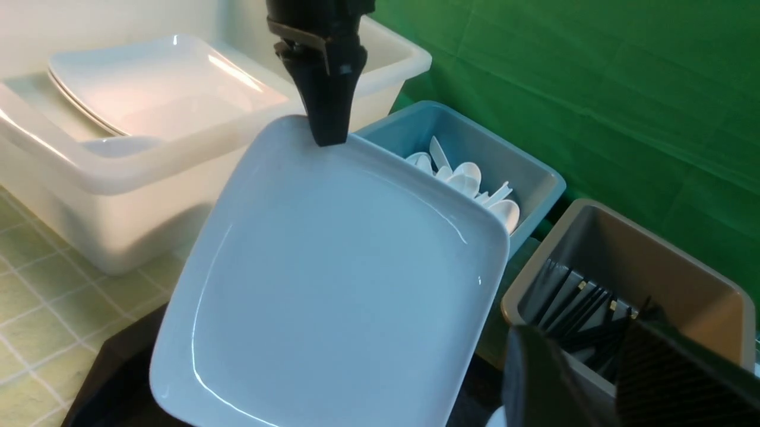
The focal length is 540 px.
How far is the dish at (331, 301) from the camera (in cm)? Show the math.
Physical size ≈ 20.2 cm
Edges: (192, 249), (471, 354)
Size in pixels = √((471 − 192)² + (354 − 249)²) = 298 px
Distance from the camera = focal length × physical size ÷ size in pixels = 540 × 20.2 ÷ 298 = 36.6 cm
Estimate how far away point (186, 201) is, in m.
0.509
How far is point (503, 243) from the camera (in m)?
0.377
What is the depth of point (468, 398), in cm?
49.3
